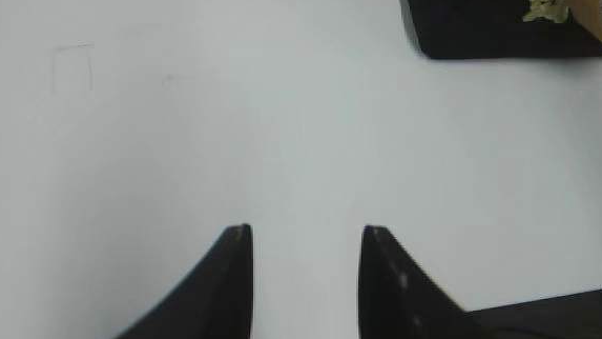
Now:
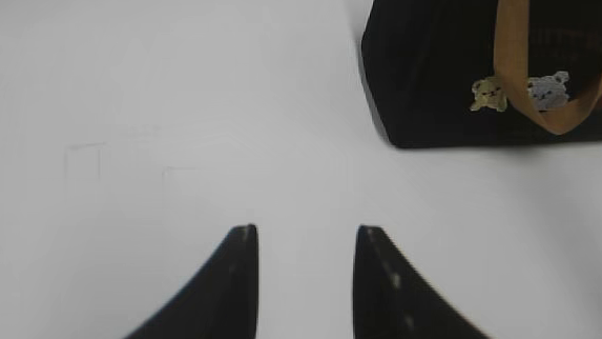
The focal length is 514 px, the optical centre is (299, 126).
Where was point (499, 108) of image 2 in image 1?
[557, 20]
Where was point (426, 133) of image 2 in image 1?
[465, 43]
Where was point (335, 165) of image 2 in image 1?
[357, 80]
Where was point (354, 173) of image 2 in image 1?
[378, 89]
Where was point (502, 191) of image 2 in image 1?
[545, 112]
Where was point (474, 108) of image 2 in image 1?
[527, 19]
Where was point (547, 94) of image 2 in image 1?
out of view
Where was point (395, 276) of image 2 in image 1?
on the gripper
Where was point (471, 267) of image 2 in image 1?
[499, 201]
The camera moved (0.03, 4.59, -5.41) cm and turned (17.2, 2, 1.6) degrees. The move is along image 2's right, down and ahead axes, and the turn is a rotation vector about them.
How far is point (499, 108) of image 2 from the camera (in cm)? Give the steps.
Same point in image 1: (557, 20)
Lens distortion: small
Without the rotation = (557, 20) rotated by (-17.2, -2, -1.6) degrees = (530, 170)
Disparity in y = 170 - 108 = 62 px
Pixels from centre = 170 - 126 = 44 px
Depth = (focal length × move down - pixels from centre × move ahead) / disparity = (514 × 4.59 - 44 × (-5.41)) / 62 = (2359.26 - (-238.04)) / 62 = 2597.3 / 62 = 41.9 cm
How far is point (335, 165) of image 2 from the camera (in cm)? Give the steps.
Same point in image 1: (357, 80)
Lens distortion: small
Without the rotation = (357, 80) rotated by (-17.2, -2, -1.6) degrees = (341, 235)
Disparity in y = 235 - 165 = 70 px
Pixels from centre = 235 - 126 = 109 px
Depth = (focal length × move down - pixels from centre × move ahead) / disparity = (514 × 4.59 - 109 × (-5.41)) / 70 = (2359.26 - (-589.69)) / 70 = 2948.95 / 70 = 42.1 cm
